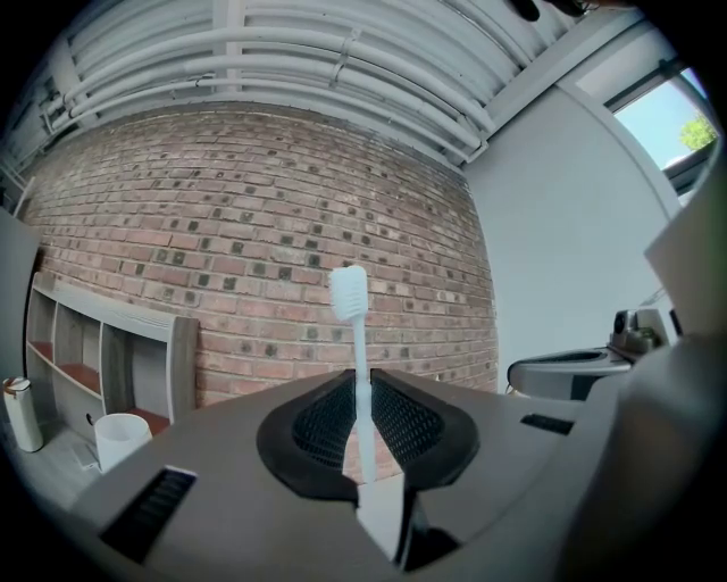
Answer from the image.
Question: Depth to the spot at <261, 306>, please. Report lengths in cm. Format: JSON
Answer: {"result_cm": 45.8}

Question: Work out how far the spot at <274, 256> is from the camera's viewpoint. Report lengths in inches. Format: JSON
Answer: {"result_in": 19.7}

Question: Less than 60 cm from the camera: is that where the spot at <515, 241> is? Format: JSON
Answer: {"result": false}

